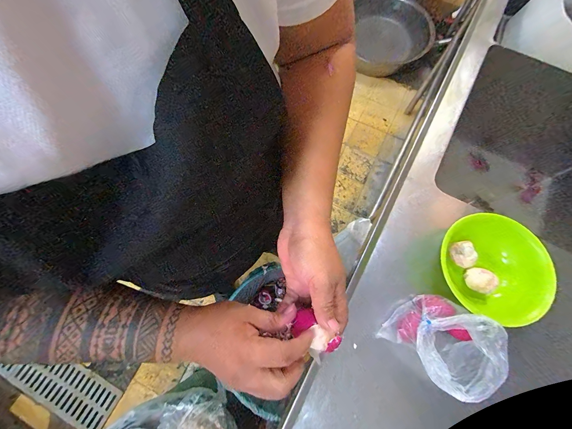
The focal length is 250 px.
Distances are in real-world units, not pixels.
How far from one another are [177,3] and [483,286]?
567mm

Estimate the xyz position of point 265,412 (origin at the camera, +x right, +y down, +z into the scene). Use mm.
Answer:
(-54, 526, 659)

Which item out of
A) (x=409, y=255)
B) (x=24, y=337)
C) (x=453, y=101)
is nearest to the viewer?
(x=24, y=337)

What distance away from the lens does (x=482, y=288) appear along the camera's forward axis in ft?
1.459

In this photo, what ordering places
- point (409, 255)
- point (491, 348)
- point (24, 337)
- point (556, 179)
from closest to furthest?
point (24, 337) → point (491, 348) → point (409, 255) → point (556, 179)

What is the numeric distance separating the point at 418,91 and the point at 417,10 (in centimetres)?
54.5

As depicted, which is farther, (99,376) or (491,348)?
(99,376)

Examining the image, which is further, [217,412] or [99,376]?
[99,376]

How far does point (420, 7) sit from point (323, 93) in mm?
2019

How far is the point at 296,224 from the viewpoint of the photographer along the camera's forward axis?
294 millimetres

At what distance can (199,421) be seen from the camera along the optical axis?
0.645 metres

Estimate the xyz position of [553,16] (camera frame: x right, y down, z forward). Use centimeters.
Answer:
(87.4, -64.7, 81.2)

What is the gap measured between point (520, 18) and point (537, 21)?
70mm

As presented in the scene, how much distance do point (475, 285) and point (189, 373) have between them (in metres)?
1.261

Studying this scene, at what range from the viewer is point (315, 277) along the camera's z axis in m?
0.270

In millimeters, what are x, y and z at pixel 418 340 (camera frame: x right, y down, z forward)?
(214, 203, 400)

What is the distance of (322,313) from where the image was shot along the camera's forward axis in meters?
0.277

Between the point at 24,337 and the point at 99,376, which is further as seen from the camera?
the point at 99,376

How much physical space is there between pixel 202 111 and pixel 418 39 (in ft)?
6.576

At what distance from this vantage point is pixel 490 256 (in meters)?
0.479

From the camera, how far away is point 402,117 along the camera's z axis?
1638mm

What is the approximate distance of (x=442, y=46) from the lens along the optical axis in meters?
1.663

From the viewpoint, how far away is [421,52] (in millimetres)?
1664
